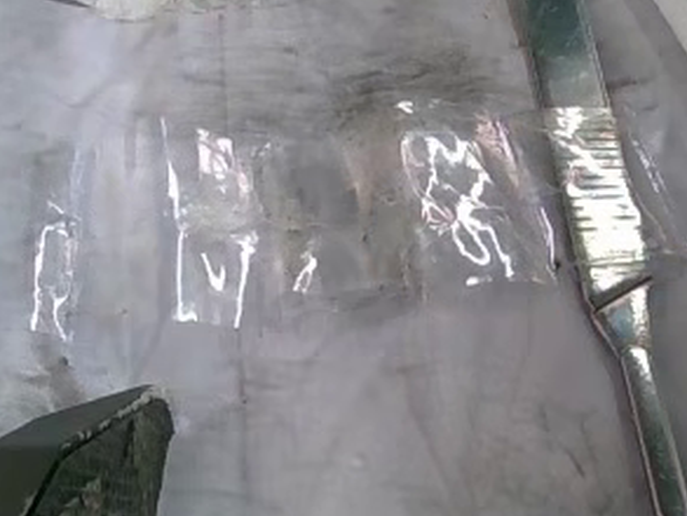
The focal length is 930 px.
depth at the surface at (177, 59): 147mm.
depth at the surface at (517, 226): 122mm.
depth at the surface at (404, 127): 135mm.
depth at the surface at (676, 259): 116mm.
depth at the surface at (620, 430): 100mm.
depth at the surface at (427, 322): 113mm.
